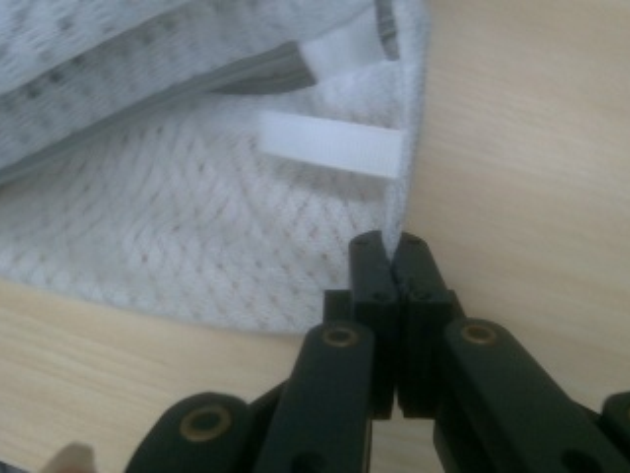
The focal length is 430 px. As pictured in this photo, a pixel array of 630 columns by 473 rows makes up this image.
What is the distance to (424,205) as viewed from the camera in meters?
0.13

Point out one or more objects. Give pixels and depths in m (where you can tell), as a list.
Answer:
- pale wooden table [595,148]: 0.123 m
- mesh bag [154,227]

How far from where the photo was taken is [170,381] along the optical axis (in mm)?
145

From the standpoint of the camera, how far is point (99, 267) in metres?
0.15

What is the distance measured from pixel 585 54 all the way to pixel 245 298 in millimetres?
127

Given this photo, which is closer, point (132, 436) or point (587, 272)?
point (587, 272)

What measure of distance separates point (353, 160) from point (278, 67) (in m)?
0.04

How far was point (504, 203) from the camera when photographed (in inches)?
5.01

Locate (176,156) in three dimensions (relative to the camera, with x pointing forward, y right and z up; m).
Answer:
(0.146, -0.046, 0.027)

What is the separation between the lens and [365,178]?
0.13 m

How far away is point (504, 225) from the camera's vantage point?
12.7 centimetres

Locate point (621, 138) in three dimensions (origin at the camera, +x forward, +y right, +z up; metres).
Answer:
(0.121, 0.092, 0.029)

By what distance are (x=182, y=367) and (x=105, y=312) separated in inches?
1.21

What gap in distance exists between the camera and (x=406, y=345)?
78 millimetres

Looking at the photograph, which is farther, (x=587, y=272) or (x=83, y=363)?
(x=83, y=363)

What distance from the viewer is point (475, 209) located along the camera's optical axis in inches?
5.07

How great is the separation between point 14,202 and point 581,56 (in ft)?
0.64

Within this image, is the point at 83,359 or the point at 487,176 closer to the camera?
the point at 487,176
